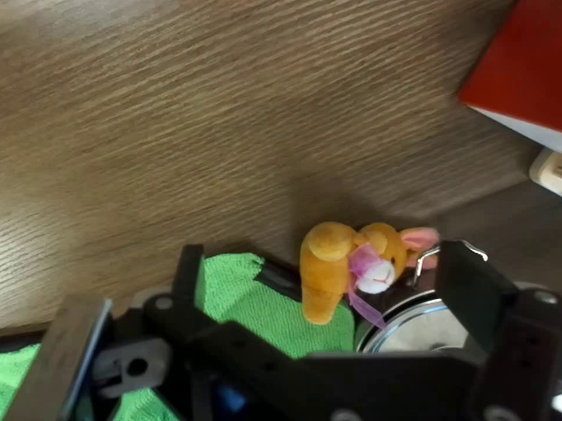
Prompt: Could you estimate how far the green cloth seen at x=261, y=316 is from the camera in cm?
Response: 26.0 cm

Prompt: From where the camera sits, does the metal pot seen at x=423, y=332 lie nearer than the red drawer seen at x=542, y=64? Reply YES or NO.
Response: NO

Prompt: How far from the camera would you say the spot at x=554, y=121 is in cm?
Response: 14.7 cm

